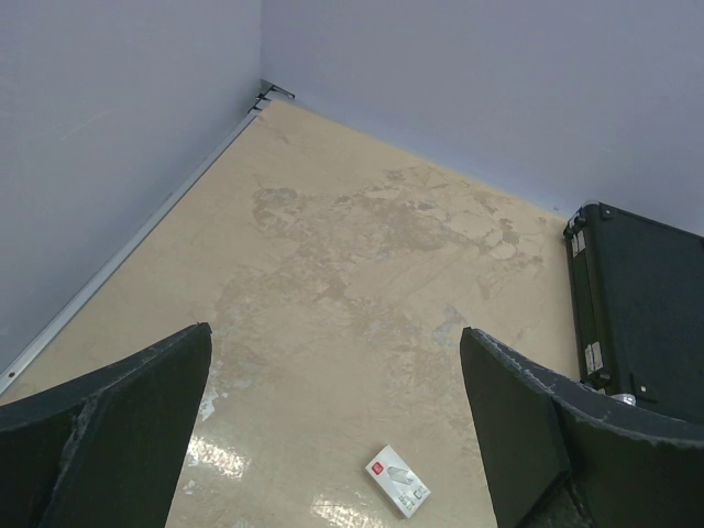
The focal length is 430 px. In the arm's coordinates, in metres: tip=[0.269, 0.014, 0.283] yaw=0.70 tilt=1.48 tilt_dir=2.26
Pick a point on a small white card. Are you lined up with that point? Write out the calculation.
Small white card: at (387, 468)
Spot straight below the gripper: (284, 483)
Offset right in the image ~ 0.086 m
Offset up in the image ~ 0.012 m
Image right, in the arm's axes = (cos(yaw), sin(yaw)) = (cos(0.70), sin(0.70)) = (0.765, 0.644)
Image up, in the arm's axes = (-sin(yaw), cos(yaw)) = (-0.644, 0.765)
Move = offset right * image right + offset up * image up = 0.086 * (0.765, 0.644) + 0.012 * (-0.644, 0.765) = (0.058, 0.065) m
Goal = tip + move = (0.269, 0.014) + (0.058, 0.065) = (0.327, 0.079) m
Distance to move = sqrt(0.058**2 + 0.065**2) = 0.087 m
Lined up (within 0.02 m)? 0.087 >= 0.02, so no
